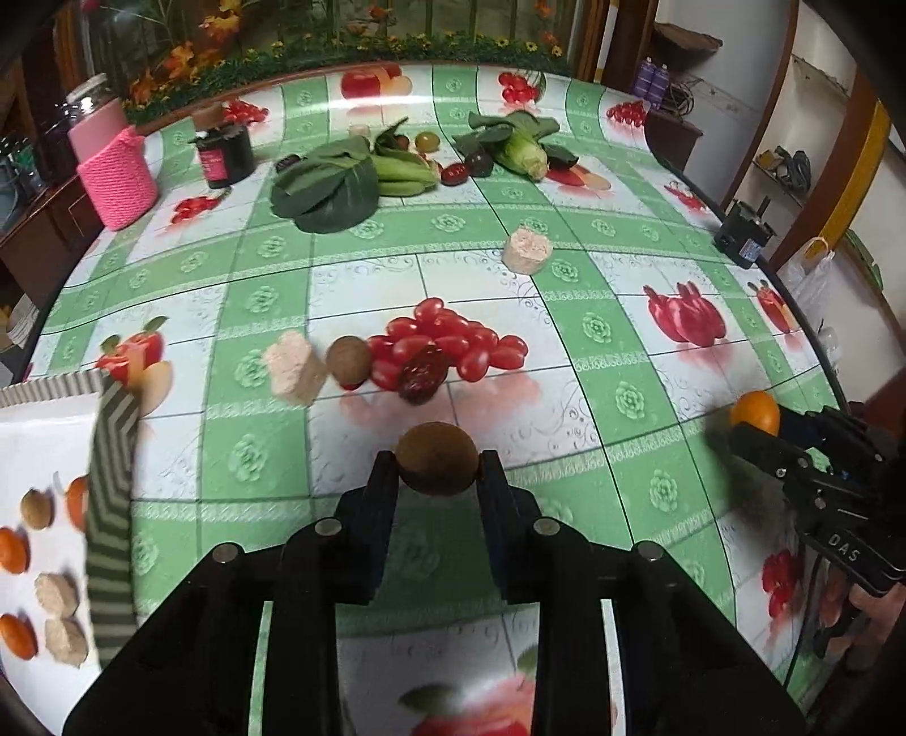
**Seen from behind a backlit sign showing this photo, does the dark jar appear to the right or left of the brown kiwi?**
right

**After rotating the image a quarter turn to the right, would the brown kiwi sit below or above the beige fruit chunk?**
below

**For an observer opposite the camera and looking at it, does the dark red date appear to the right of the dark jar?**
no

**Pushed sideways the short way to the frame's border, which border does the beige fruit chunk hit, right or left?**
left

